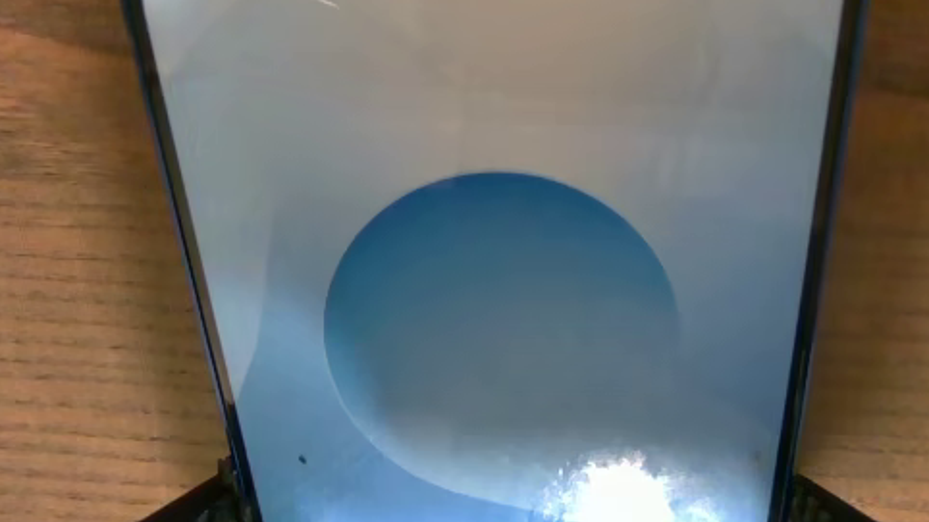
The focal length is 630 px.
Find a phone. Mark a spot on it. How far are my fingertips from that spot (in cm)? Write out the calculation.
Where the fingertips would meet: at (507, 511), depth: about 9.5 cm
Phone: at (502, 135), depth: about 6.9 cm
Forward = object depth - fingertip depth = 6.9 - 9.5 = -2.6 cm
Right of the fingertips: about 0.0 cm
Down from the fingertips: about -5.1 cm
Straight-line distance = sqrt(forward^2 + right^2 + down^2) = sqrt((-2.6)^2 + 0.0^2 + (-5.1)^2) = 5.7 cm
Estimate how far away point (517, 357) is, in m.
0.078
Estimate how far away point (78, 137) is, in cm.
7.6
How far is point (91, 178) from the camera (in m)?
0.078
